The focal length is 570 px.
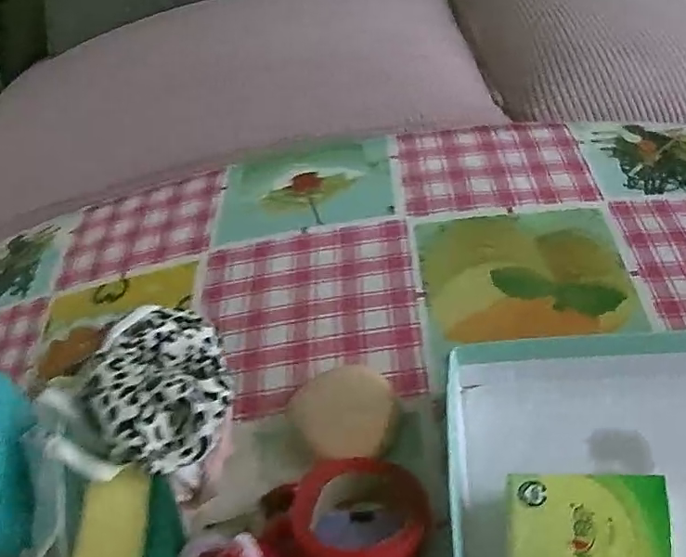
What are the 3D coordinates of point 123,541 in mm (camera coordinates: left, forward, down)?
(71, 154, 76)

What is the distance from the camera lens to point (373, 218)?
0.341 meters

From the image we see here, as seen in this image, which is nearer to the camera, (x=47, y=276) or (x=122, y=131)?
(x=47, y=276)

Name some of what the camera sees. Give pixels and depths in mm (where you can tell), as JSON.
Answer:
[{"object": "round beige puff", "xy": [344, 412], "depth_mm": 237}, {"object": "red ring", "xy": [365, 523]}]

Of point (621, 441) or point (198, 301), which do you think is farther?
point (198, 301)

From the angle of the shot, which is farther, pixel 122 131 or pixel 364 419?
pixel 122 131

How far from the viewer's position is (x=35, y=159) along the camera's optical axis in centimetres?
53.9

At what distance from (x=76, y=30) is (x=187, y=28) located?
23.9 cm

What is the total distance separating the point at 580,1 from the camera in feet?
1.879

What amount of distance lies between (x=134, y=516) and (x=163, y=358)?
7.3cm

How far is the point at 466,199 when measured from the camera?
13.36 inches

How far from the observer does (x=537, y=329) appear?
0.266 m

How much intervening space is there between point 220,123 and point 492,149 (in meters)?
0.239

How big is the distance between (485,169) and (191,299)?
0.645 feet

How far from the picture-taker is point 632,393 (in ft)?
0.739

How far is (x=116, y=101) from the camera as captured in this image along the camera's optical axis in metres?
0.571

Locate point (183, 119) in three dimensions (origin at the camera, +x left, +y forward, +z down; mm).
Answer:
(148, 502, -152)

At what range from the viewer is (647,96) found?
425 mm
